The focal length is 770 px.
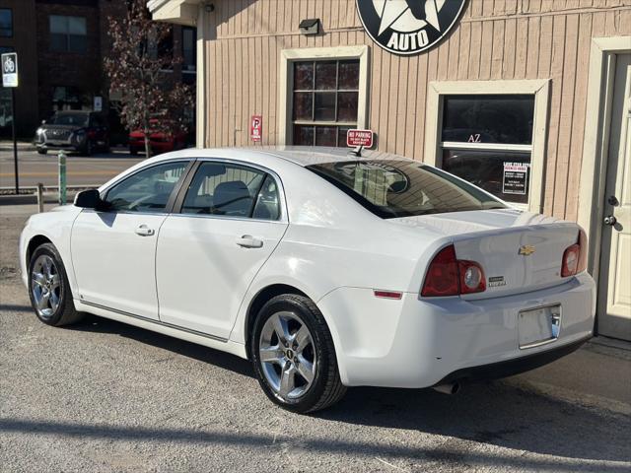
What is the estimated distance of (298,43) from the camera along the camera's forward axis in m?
8.54

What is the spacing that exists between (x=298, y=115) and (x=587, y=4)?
3.50 meters

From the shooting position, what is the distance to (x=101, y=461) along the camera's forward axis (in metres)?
3.84

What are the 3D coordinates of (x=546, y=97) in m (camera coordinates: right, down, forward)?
(1.97, -1.19, 6.59)

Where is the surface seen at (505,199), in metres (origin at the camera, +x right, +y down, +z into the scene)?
(1.73, -0.34, 7.05)

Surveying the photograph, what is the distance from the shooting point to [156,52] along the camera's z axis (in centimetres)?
3008

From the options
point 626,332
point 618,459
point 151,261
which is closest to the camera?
point 618,459

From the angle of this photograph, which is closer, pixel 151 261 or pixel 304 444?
pixel 304 444

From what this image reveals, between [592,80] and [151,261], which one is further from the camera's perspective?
[592,80]

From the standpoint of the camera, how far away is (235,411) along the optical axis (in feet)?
14.9

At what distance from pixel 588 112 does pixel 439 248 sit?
120 inches

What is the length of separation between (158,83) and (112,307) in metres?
22.9

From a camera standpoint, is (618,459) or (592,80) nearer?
(618,459)

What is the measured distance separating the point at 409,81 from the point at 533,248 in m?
3.67

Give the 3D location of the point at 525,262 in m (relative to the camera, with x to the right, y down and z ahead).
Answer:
(1.15, 0.14, 4.23)

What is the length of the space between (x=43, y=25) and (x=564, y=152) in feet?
119

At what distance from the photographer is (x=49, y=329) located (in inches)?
245

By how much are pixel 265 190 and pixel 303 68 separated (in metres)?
4.15

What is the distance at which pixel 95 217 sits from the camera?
5.77 meters

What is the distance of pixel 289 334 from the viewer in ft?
14.7

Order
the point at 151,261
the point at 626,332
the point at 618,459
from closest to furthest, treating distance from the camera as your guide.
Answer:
the point at 618,459 < the point at 151,261 < the point at 626,332

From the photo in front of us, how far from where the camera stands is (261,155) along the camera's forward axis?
5008 mm

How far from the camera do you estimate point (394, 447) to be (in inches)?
161
